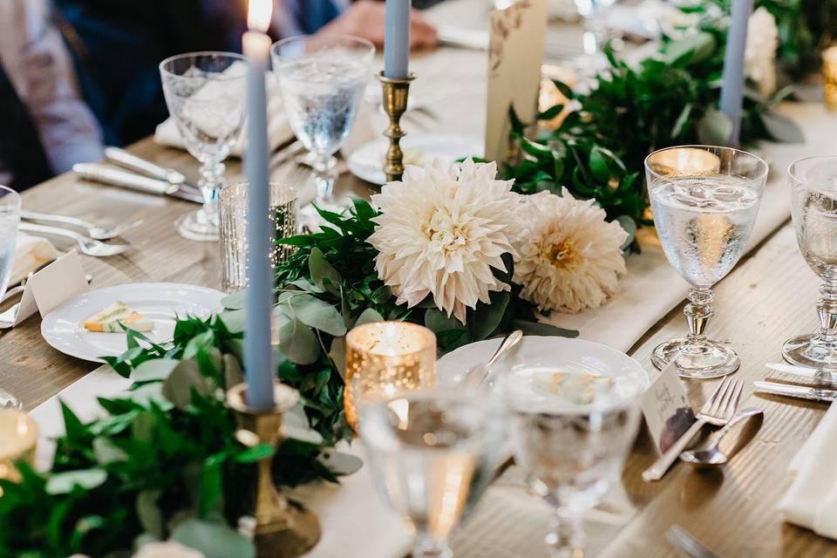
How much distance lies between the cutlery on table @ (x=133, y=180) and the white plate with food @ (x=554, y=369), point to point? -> 57 centimeters
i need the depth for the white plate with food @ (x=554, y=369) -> 117 centimeters
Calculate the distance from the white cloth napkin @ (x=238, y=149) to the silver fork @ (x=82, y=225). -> 21 centimeters
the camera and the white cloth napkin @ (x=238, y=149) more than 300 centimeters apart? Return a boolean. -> false
